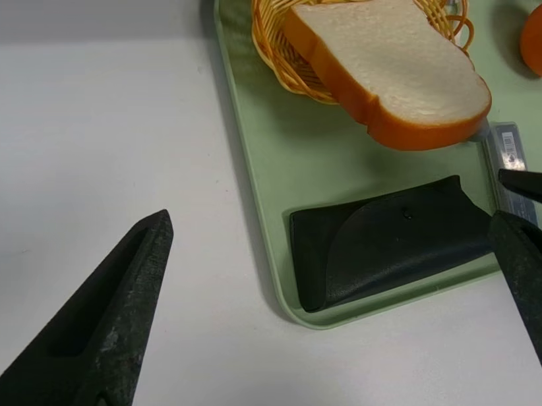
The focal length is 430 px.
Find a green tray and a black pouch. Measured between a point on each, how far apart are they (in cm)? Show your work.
Green tray: pixel (318, 163), depth ≈ 32.8 cm
Black pouch: pixel (370, 244), depth ≈ 29.5 cm
Difference across the image ≈ 7.1 cm
Depth difference = 32.8 − 29.5 = 3.3 cm
Total distance = √(difference across the image² + depth difference²) = √(7.1² + 3.3²) = 7.8 cm
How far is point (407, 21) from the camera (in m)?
0.294
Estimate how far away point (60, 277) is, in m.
0.259
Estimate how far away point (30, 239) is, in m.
0.255
